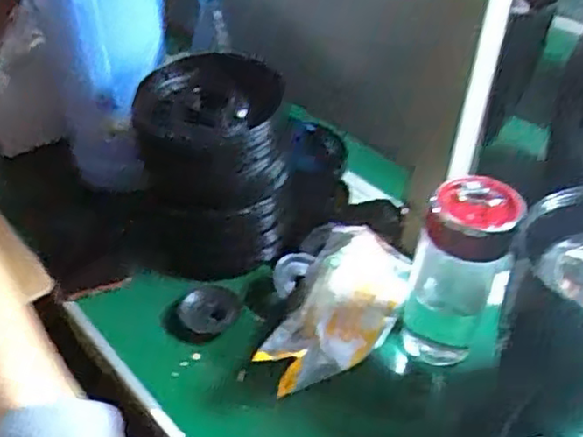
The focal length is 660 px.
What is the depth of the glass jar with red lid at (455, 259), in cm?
56.6
